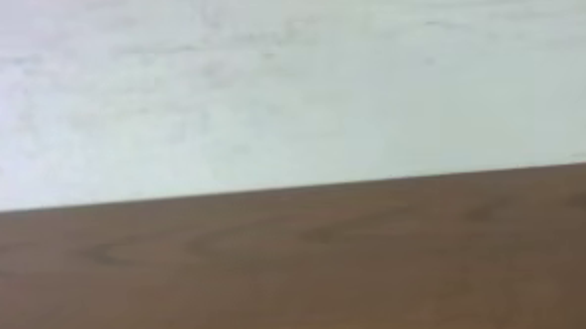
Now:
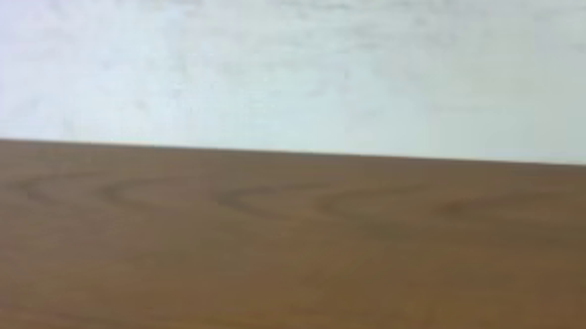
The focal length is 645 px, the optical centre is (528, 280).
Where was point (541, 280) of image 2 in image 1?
[405, 291]
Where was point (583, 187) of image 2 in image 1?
[451, 195]
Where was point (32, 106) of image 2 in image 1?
out of view
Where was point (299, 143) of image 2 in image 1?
[169, 188]
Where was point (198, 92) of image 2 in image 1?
[54, 150]
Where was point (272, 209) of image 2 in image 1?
[140, 258]
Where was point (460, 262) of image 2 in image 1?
[327, 285]
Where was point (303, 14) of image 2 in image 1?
[148, 61]
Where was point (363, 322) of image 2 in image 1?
out of view
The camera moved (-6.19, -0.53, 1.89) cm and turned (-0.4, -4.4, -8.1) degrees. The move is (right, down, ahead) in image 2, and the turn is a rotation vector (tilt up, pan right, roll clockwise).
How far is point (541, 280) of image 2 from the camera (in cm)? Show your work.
Same point in image 1: (405, 291)
Lens distortion: small
With the camera's turn undone = (405, 291) rotated by (0.4, 4.4, 8.1) degrees = (456, 273)
Parallax in x = 456 − 541 = -85 px
Pixels from centre = 456 − 528 = -72 px
Depth = (focal length × move right − pixels from centre × move ahead) ÷ parallax = (645 × (-6.19) − (-72) × 1.89) ÷ (-85) = (-3992.55 − (-136.08)) ÷ (-85) = -3856.47 ÷ (-85) = 45.4 cm
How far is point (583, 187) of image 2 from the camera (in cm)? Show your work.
Same point in image 1: (451, 195)
Lens distortion: small
With the camera's turn undone = (451, 195) rotated by (0.4, 4.4, 8.1) degrees = (514, 184)
Parallax in x = 514 − 583 = -69 px
Pixels from centre = 514 − 528 = -14 px
Depth = (focal length × move right − pixels from centre × move ahead) ÷ parallax = (645 × (-6.19) − (-14) × 1.89) ÷ (-69) = (-3992.55 − (-26.46)) ÷ (-69) = -3966.09 ÷ (-69) = 57.5 cm
